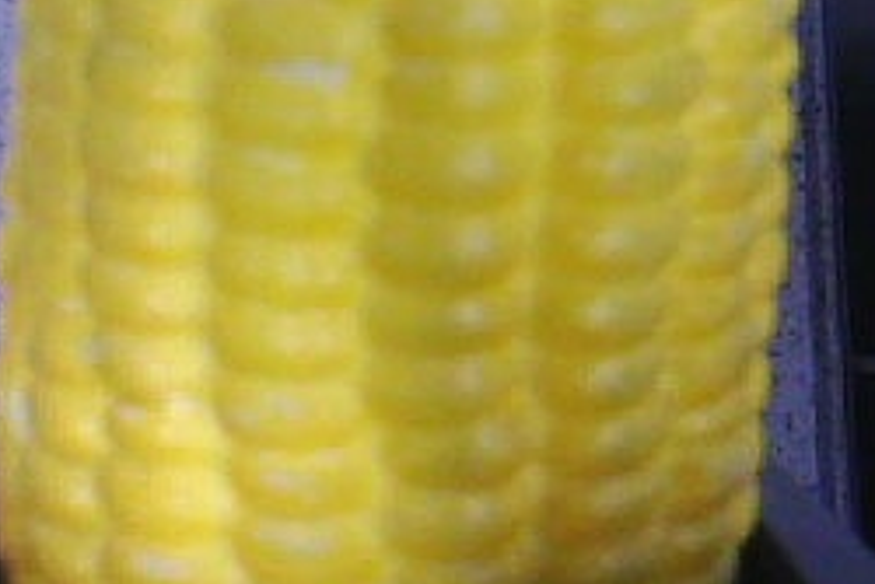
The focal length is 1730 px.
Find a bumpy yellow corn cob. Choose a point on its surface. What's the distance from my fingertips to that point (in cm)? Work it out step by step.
Where the fingertips would meet: pixel (362, 565), depth ≈ 12.0 cm
Bumpy yellow corn cob: pixel (390, 246), depth ≈ 8.8 cm
Forward = object depth - fingertip depth = 8.8 - 12.0 = -3.2 cm
Right of the fingertips ≈ 0.1 cm
Down from the fingertips ≈ -2.4 cm
Total distance = √(forward² + right² + down²) = √((-3.2)² + 0.1² + (-2.4)²) = 4.0 cm
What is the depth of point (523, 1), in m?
0.087
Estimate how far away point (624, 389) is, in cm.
9.3
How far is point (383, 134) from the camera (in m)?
0.087
